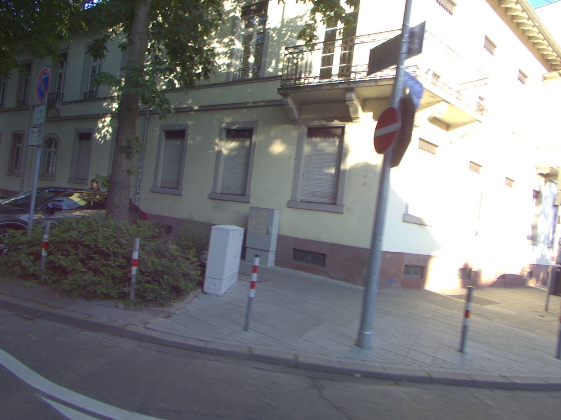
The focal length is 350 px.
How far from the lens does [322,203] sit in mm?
8820

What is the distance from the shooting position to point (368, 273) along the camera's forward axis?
7.94 meters

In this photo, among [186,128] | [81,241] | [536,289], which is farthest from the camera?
[536,289]

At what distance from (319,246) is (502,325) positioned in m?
3.95

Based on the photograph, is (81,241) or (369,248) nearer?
(81,241)

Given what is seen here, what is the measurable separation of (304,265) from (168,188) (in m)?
5.74

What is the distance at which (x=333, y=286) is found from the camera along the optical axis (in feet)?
25.2

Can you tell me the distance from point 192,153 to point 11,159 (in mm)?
12916

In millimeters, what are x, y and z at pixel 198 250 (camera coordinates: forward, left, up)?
(6314, 1513, -718)

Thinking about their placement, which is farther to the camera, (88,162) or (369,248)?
(88,162)

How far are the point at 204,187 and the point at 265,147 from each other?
7.94 ft

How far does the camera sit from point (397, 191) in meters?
8.25

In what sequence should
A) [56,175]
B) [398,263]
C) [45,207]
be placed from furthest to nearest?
[56,175] → [398,263] → [45,207]

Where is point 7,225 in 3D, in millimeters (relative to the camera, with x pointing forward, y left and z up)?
(6195, 5023, -270)

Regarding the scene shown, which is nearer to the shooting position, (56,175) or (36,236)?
(36,236)

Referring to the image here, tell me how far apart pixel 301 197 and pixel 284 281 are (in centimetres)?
251

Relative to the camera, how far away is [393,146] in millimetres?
4247

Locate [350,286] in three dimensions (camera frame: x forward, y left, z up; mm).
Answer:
(7930, -1592, -1683)

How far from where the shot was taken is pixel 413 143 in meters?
4.08

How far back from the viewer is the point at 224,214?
400 inches

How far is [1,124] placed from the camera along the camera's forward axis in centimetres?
1823

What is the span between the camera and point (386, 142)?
4.41m

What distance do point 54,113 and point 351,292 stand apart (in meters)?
15.5
